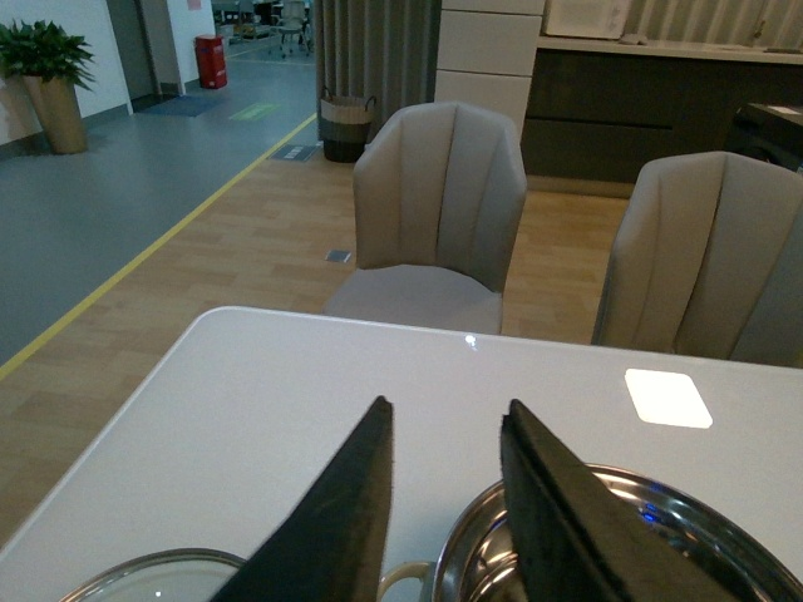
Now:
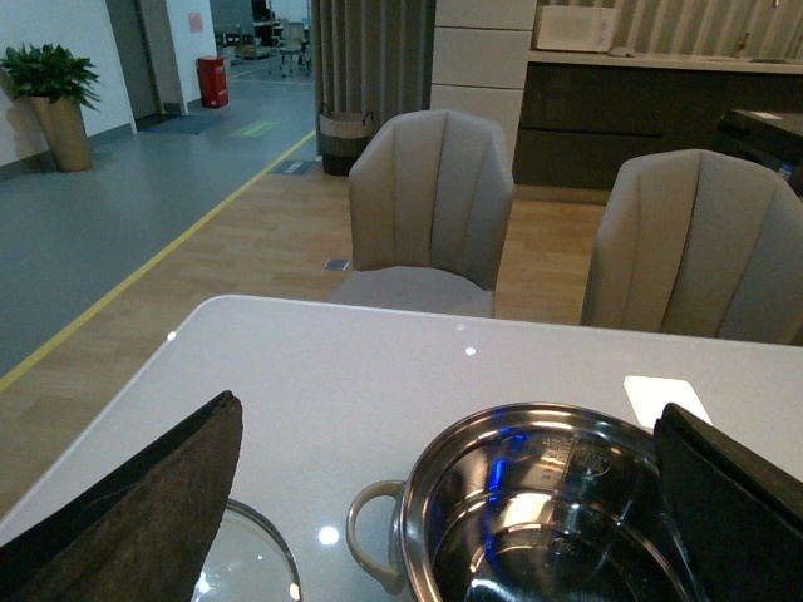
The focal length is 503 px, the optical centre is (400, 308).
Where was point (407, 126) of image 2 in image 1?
[415, 119]
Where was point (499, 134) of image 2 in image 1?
[512, 130]
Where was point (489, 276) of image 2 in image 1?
[498, 277]
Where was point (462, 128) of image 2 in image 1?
[473, 123]
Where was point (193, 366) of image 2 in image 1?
[192, 390]
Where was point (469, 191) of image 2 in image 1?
[479, 188]
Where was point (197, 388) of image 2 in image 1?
[196, 415]
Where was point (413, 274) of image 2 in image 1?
[418, 272]
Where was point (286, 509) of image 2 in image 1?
hidden
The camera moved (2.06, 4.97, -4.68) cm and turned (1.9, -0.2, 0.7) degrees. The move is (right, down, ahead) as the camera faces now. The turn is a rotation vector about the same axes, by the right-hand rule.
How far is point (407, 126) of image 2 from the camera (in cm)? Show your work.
Same point in image 1: (415, 119)
Lens distortion: small
Corrected for the turn = (415, 119) rotated by (-1.9, 0.2, -0.7) degrees = (414, 138)
Parallax in y = 138 - 126 = 12 px
Pixels from centre = 138 - 308 = -170 px
Depth = (focal length * move down - pixels from centre * move ahead) / parallax = (503 * 4.97 - (-170) * (-4.68)) / 12 = (2499.91 - 795.6) / 12 = 1704.31 / 12 = 142.0 cm
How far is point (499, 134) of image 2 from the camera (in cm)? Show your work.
Same point in image 1: (512, 130)
Lens distortion: small
Corrected for the turn = (512, 130) rotated by (-1.9, 0.2, -0.7) degrees = (511, 147)
Parallax in y = 147 - 134 = 13 px
Pixels from centre = 147 - 308 = -161 px
Depth = (focal length * move down - pixels from centre * move ahead) / parallax = (503 * 4.97 - (-161) * (-4.68)) / 13 = (2499.91 - 753.48) / 13 = 1746.43 / 13 = 134.3 cm
